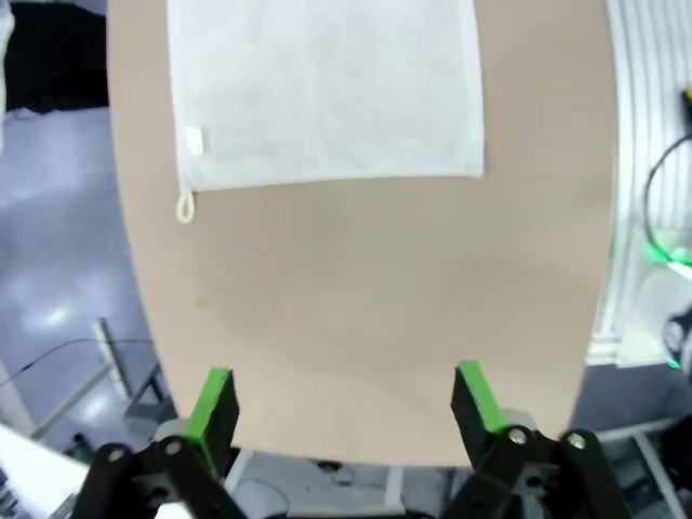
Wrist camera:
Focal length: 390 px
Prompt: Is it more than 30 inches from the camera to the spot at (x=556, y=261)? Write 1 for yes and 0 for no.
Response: 0

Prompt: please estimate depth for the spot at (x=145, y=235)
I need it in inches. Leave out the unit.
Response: 18.5

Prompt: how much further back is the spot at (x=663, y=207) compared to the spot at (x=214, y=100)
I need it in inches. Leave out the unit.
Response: 2.6

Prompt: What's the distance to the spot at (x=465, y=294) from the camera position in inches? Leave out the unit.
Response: 16.6

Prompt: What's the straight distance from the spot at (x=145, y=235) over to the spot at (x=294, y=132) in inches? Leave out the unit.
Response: 9.6

